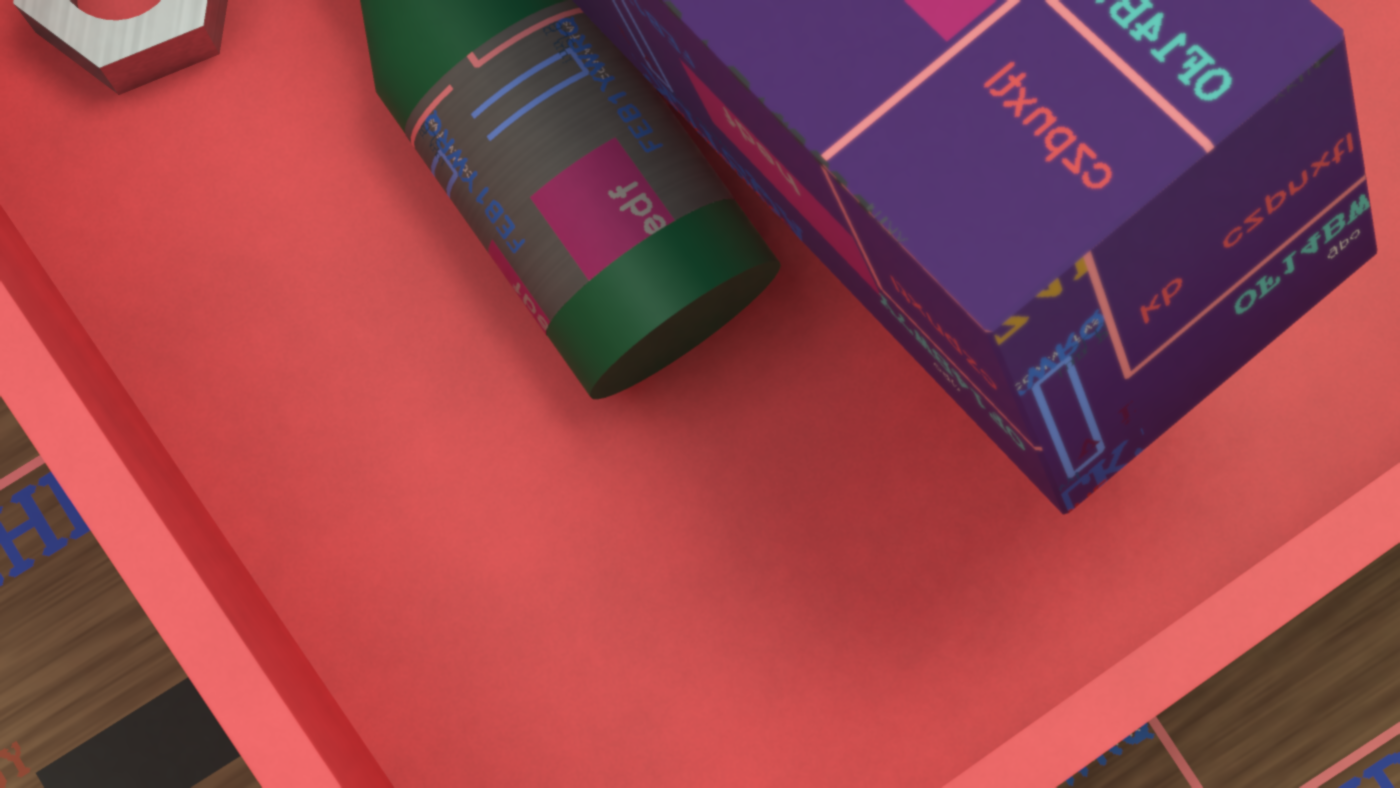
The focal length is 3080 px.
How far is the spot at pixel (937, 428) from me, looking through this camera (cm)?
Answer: 61.9
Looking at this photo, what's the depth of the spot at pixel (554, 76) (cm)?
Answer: 58.7
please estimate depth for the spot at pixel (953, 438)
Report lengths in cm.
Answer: 61.9
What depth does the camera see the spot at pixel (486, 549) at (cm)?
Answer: 61.6
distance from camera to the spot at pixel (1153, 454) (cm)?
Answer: 61.8
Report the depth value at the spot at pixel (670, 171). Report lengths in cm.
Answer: 58.7
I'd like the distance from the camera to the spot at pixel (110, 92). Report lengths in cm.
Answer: 63.3
